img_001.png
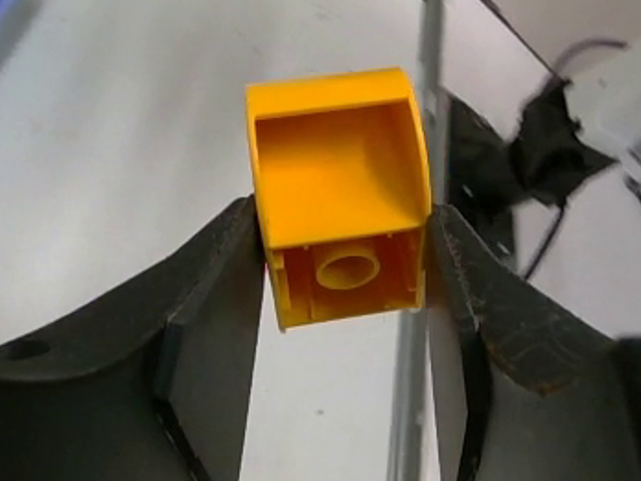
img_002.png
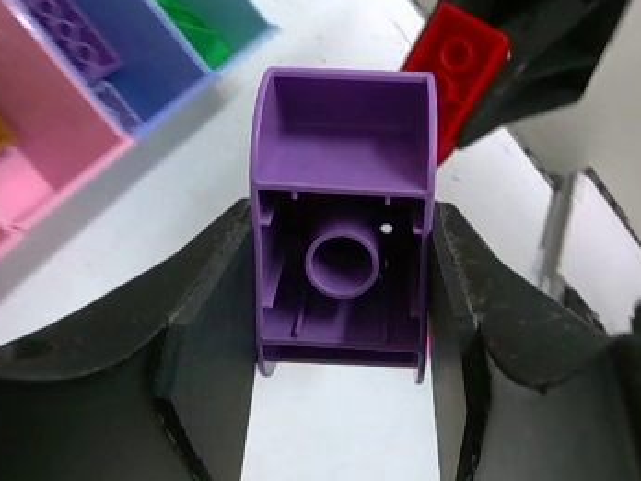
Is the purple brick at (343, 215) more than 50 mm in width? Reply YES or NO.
NO
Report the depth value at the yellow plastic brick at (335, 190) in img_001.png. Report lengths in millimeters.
Depth: 137 mm.
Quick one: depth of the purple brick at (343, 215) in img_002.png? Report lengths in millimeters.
It's about 133 mm away.
